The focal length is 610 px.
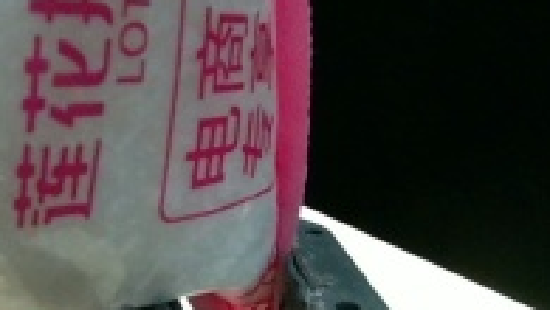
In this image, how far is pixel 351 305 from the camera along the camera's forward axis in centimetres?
7.9

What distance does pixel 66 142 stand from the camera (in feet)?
0.20

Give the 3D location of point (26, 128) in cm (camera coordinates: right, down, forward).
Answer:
(-2.4, -0.3, 5.7)

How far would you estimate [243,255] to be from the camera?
0.273 feet

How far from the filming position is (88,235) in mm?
66

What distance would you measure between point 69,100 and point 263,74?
2.5 centimetres

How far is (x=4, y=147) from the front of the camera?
5.7cm

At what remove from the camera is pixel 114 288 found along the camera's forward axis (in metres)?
0.07

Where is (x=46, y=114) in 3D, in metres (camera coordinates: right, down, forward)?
(-0.022, -0.004, 0.058)

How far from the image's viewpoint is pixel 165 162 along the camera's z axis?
0.226 ft

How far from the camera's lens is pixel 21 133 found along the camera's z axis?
5.7cm

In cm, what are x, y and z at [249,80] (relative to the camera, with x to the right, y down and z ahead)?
(-0.3, -0.9, 7.4)

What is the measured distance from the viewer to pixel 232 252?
0.268 ft

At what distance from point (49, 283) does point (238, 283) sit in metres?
0.03

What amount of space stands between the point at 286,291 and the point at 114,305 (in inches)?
1.05

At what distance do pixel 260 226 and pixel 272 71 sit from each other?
2.1 cm
